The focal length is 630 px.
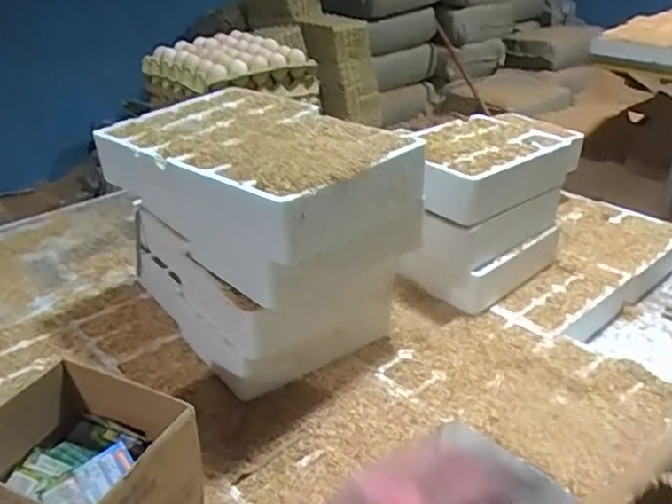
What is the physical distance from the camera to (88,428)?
66.9 centimetres

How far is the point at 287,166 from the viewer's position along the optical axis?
0.652 meters

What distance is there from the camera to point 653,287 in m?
1.152

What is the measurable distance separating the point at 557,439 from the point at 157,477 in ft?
1.442

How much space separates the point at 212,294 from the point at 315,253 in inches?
8.77

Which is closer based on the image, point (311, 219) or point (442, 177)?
point (311, 219)

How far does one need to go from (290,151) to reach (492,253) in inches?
14.99

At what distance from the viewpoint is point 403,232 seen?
73.7 cm

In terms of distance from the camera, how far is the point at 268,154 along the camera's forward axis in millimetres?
691

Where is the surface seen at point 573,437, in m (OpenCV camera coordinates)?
(0.271, 0.211, 0.717)

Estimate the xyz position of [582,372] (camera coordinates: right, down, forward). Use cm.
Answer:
(32.3, 15.8, 82.4)

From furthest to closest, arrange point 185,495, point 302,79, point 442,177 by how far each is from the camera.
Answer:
point 302,79, point 442,177, point 185,495

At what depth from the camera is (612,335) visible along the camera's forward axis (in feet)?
3.364

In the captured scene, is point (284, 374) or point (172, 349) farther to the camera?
point (172, 349)

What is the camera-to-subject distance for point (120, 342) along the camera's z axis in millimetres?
913

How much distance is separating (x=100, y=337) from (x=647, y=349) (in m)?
0.846

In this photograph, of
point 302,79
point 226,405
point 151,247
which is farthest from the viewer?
point 302,79

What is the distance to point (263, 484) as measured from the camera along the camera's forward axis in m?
0.663

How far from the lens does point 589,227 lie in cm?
122.7

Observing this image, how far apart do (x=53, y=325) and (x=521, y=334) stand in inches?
27.06

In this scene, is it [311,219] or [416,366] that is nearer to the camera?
[311,219]

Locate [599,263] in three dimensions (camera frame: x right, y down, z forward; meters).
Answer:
(0.455, 0.019, 1.083)

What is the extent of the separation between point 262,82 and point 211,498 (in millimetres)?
964
